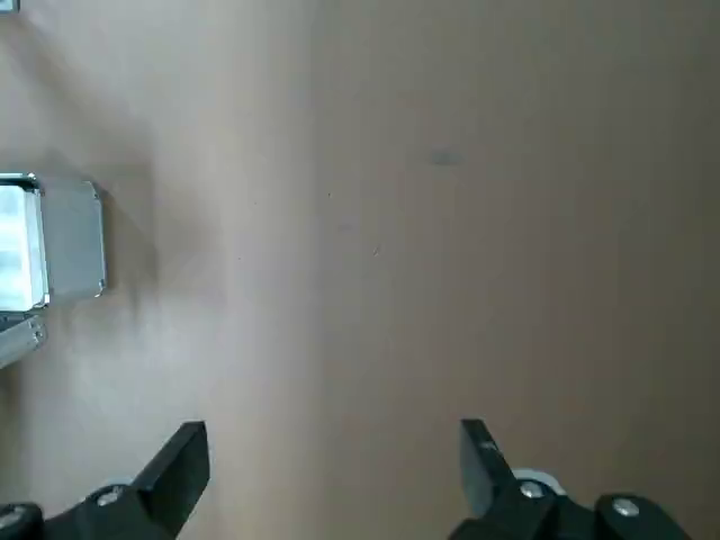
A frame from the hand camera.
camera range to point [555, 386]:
61.0 cm
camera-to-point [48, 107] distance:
61.1 cm
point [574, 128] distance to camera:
57.2 cm
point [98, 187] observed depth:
61.9 cm
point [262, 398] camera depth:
63.7 cm
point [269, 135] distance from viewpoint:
59.6 cm
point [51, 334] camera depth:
64.6 cm
